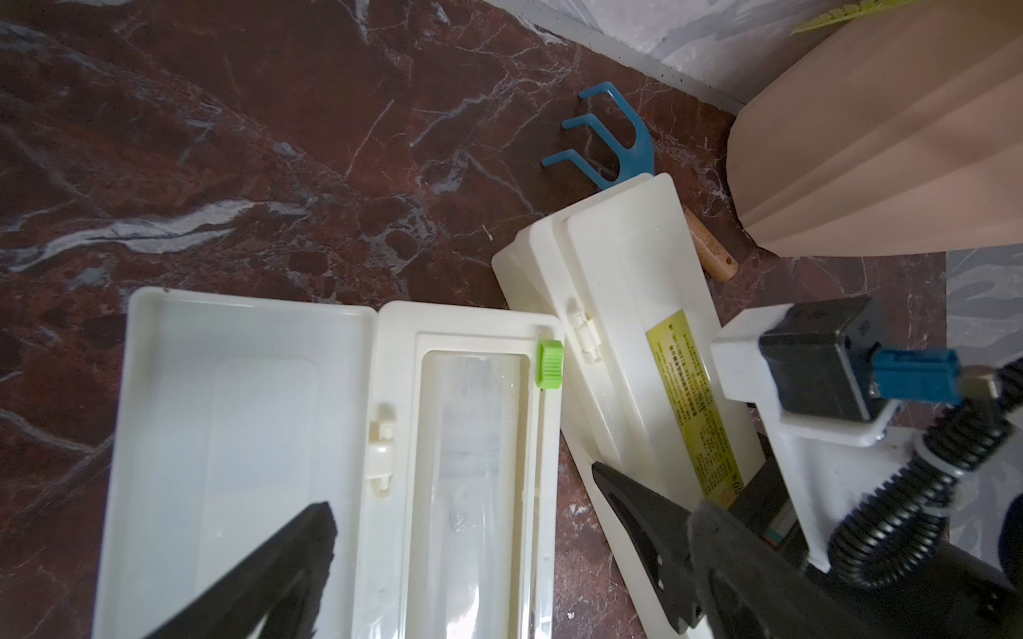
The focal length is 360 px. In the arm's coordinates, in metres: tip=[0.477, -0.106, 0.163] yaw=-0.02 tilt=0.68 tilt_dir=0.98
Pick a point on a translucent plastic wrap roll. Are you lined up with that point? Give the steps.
Translucent plastic wrap roll: pixel (476, 442)
Spot straight below the gripper: (443, 448)
Offset right in the image: about 0.016 m
Offset up in the image: about 0.000 m
Image right, in the arm's axes = (cos(yaw), sin(yaw)) = (cos(-0.02), sin(-0.02)) = (1.000, -0.020)
Image up, in the arm's axes = (-sin(yaw), cos(yaw)) = (0.020, 1.000)
Move = offset right * image right + offset up * image up = 0.016 * (1.000, -0.020) + 0.000 * (0.020, 1.000) = (0.016, 0.000) m
New position = tip + move = (0.477, -0.106) + (0.016, 0.000) = (0.493, -0.106) m
Length of the move = sqrt(0.016^2 + 0.000^2) = 0.016 m
Lined up (within 0.02 m)? 0.016 < 0.02, so yes
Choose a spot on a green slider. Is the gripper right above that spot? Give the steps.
Green slider: pixel (549, 362)
Spot straight below the gripper: (443, 448)
Offset right in the image: about 0.046 m
Offset up in the image: about 0.036 m
Image right, in the arm's axes = (cos(yaw), sin(yaw)) = (cos(-0.02), sin(-0.02)) = (1.000, -0.020)
Image up, in the arm's axes = (-sin(yaw), cos(yaw)) = (0.020, 1.000)
Move = offset right * image right + offset up * image up = 0.046 * (1.000, -0.020) + 0.036 * (0.020, 1.000) = (0.047, 0.035) m
New position = tip + move = (0.477, -0.106) + (0.047, 0.035) = (0.524, -0.071) m
Length of the move = sqrt(0.047^2 + 0.035^2) = 0.059 m
Lined up (within 0.02 m)? 0.059 >= 0.02, so no
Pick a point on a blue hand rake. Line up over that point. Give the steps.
Blue hand rake: pixel (636, 160)
Spot straight below the gripper: (443, 448)
Offset right in the image: about 0.160 m
Offset up in the image: about 0.181 m
Image right, in the arm's axes = (cos(yaw), sin(yaw)) = (cos(-0.02), sin(-0.02)) = (1.000, -0.020)
Image up, in the arm's axes = (-sin(yaw), cos(yaw)) = (0.020, 1.000)
Move = offset right * image right + offset up * image up = 0.160 * (1.000, -0.020) + 0.181 * (0.020, 1.000) = (0.164, 0.178) m
New position = tip + move = (0.477, -0.106) + (0.164, 0.178) = (0.641, 0.072) m
Length of the move = sqrt(0.164^2 + 0.178^2) = 0.242 m
Lined up to begin with (within 0.02 m)? 0.242 >= 0.02, so no
